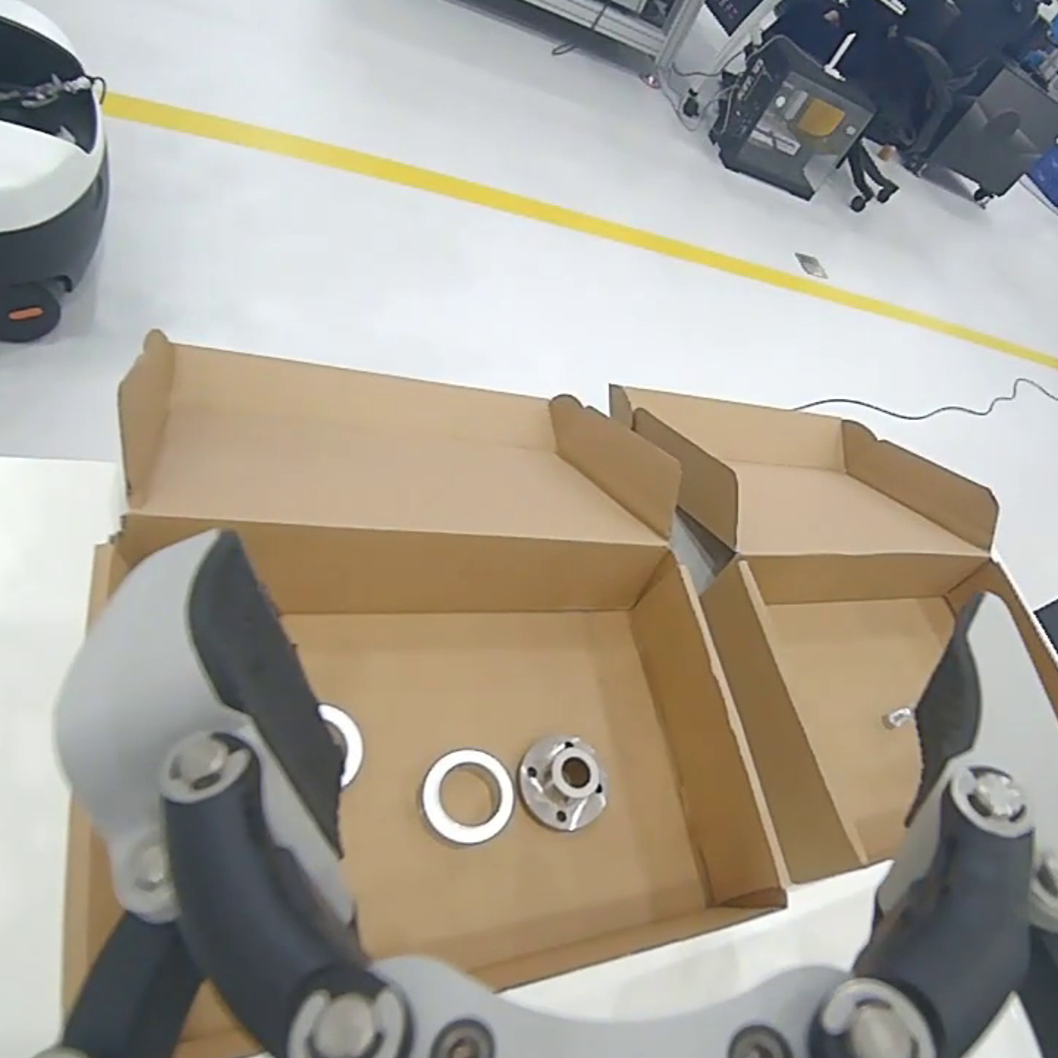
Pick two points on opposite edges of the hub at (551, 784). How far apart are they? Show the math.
Actual size ≈ 5.2 cm
Edges: (515, 784), (606, 784)
Apparent size = 606 − 515 = 91 px
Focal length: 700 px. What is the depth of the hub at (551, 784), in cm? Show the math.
Depth = focal length × actual size / apparent size = 700 × 5.2 / 91 = 40.0 cm
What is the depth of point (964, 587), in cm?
67.4
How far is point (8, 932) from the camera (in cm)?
28.0
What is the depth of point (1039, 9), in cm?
332.6
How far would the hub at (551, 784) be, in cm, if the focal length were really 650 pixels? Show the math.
Depth = focal length × actual size / apparent size = 650 × 5.2 / 91 = 37.1 cm
